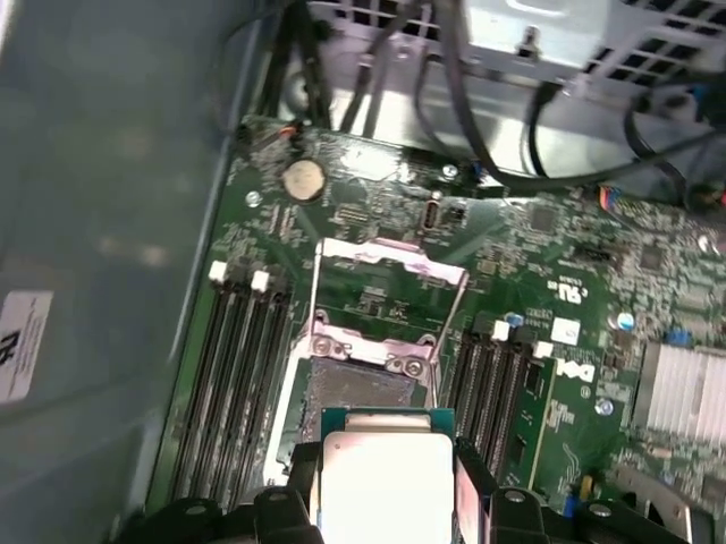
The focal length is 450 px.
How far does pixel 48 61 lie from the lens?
10.3 centimetres

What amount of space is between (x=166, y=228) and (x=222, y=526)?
0.123m

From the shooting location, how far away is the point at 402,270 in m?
0.227

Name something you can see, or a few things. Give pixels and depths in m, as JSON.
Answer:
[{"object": "finned heatsink", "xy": [681, 391], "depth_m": 0.213}, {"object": "green motherboard", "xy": [545, 227], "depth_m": 0.228}, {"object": "socket", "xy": [357, 391], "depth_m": 0.221}, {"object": "cpu", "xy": [385, 469], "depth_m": 0.143}]

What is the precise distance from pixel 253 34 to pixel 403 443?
0.205m

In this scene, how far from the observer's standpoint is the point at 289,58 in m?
0.251

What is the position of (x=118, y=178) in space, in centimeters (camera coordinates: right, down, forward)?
(-7.8, -3.1, 14.3)

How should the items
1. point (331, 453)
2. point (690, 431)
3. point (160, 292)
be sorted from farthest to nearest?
point (690, 431)
point (160, 292)
point (331, 453)

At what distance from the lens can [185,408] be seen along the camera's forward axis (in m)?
0.222

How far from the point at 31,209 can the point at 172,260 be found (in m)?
0.088

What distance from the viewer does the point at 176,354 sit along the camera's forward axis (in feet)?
0.721

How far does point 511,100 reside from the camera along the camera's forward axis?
0.805 feet

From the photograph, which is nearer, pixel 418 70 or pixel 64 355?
pixel 64 355

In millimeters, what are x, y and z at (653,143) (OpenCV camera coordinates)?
(161, -73, 245)

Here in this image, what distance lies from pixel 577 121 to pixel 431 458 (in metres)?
0.199

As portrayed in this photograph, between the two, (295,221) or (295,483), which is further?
(295,221)

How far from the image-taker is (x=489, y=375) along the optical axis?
0.721 feet

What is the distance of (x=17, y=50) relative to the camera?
0.095 m
